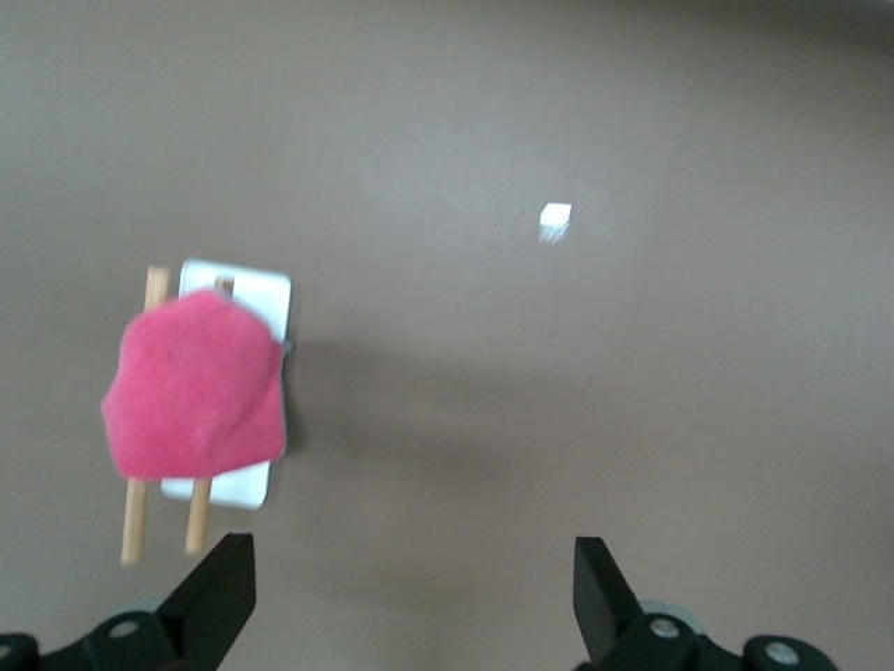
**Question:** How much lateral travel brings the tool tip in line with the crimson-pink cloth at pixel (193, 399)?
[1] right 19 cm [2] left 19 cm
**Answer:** 2

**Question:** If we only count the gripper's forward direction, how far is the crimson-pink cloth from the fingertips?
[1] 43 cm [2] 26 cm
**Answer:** 2

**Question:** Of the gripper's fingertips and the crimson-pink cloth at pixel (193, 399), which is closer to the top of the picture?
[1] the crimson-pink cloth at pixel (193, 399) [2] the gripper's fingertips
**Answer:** 1

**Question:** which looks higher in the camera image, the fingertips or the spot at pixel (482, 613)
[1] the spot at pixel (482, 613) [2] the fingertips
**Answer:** 2

